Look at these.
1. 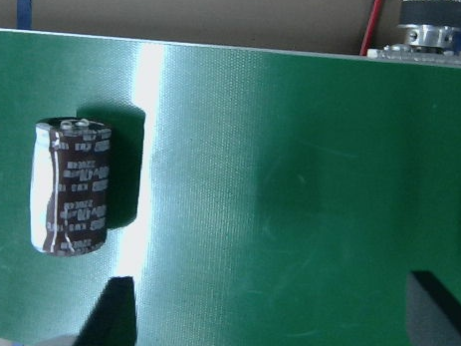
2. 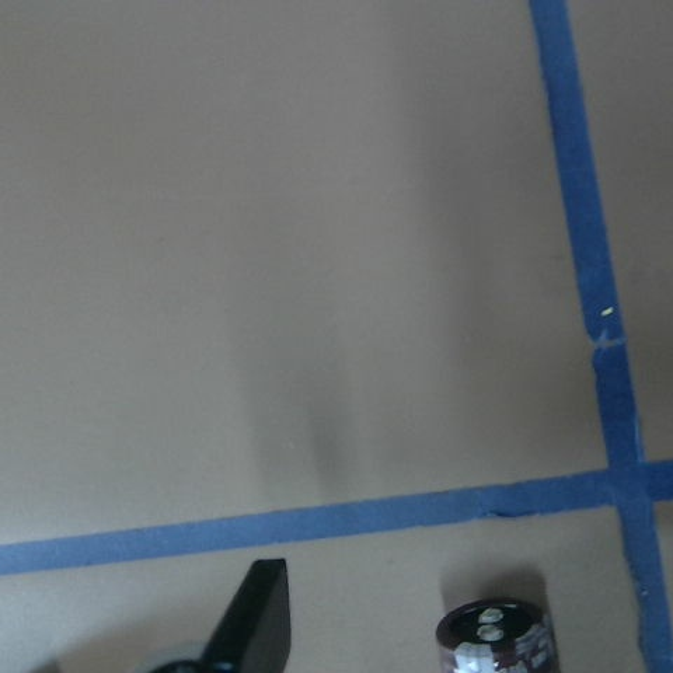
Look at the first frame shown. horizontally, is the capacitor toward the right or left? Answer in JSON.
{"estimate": "left"}
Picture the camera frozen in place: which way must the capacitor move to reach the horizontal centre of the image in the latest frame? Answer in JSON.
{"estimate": "left"}
